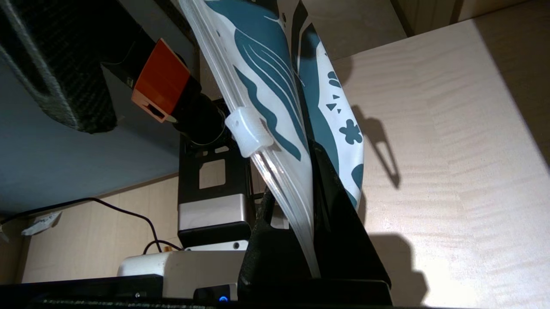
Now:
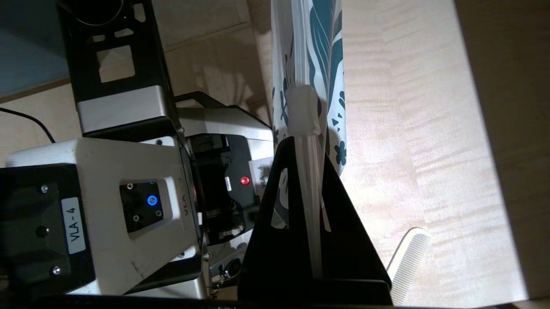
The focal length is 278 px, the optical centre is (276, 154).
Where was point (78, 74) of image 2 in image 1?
[184, 181]
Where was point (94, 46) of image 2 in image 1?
[199, 159]
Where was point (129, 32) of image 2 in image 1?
[225, 149]
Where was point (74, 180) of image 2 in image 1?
[159, 290]
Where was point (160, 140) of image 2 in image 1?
[237, 242]
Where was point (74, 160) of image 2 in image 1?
[163, 273]
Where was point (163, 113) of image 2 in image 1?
[243, 218]
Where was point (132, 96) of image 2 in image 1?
[221, 201]
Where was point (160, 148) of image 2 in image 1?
[235, 253]
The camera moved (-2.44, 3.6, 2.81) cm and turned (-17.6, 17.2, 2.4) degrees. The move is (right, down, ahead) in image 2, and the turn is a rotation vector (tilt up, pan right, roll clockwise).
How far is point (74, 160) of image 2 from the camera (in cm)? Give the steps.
Same point in image 1: (163, 273)
Lens distortion: small
Corrected for the turn = (163, 273) rotated by (17.6, -17.2, -2.4) degrees = (69, 200)
Parallax in y = 200 − 160 = 40 px
Pixels from centre = 200 − 154 = 46 px
Depth = (focal length × move down − pixels from centre × move ahead) / parallax = (278 × 3.6 − 46 × 2.81) / 40 = (1000.8 − 129.26) / 40 = 871.54 / 40 = 21.8 cm
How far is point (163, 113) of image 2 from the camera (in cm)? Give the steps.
Same point in image 1: (243, 218)
Lens distortion: small
Corrected for the turn = (243, 218) rotated by (17.6, -17.2, -2.4) degrees = (155, 136)
Parallax in y = 136 − 113 = 23 px
Pixels from centre = 136 − 154 = -18 px
Depth = (focal length × move down − pixels from centre × move ahead) / parallax = (278 × 3.6 − (-18) × 2.81) / 23 = (1000.8 − (-50.58)) / 23 = 1051.38 / 23 = 45.7 cm
